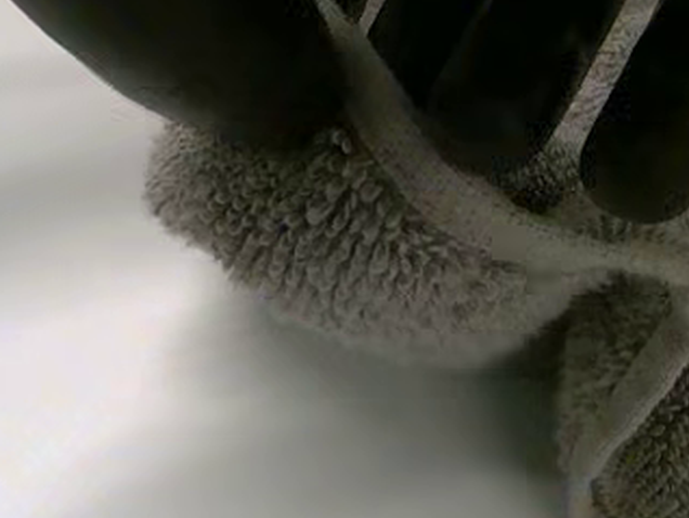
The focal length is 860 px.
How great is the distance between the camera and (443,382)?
0.181 meters

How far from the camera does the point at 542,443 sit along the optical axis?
0.172 meters

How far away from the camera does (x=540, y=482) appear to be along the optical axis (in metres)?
0.166

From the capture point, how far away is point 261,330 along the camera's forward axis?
0.187 meters

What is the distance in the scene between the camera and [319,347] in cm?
18.5

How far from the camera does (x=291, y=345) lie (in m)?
0.184
